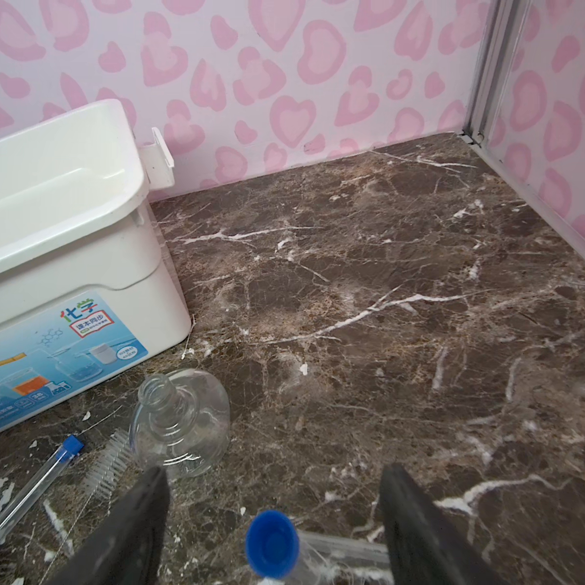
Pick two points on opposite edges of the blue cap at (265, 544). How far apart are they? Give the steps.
Real size: about 1.6 cm
Edges: (245, 544), (299, 544)
Size in the image = 299 - 245 = 54 px
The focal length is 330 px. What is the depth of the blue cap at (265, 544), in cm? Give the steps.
Depth = focal length * real size / size in the image = 330 * 1.6 / 54 = 9.8 cm
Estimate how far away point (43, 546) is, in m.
0.259
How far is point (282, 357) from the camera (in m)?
0.323
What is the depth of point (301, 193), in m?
0.486
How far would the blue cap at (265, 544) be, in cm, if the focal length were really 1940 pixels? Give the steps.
Depth = focal length * real size / size in the image = 1940 * 1.6 / 54 = 57.5 cm
